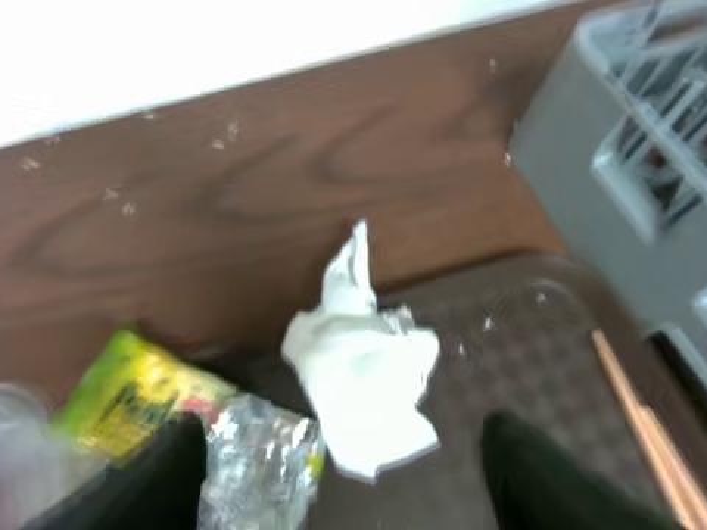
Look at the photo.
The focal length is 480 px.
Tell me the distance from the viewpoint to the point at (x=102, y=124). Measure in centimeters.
35.3 cm.
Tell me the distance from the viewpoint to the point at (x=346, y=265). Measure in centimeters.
27.8 cm.
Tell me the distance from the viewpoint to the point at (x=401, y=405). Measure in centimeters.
25.1 cm.
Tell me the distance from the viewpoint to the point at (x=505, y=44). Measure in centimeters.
41.5 cm.
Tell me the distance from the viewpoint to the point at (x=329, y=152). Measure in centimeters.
35.1 cm.
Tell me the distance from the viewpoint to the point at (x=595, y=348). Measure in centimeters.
28.7 cm.
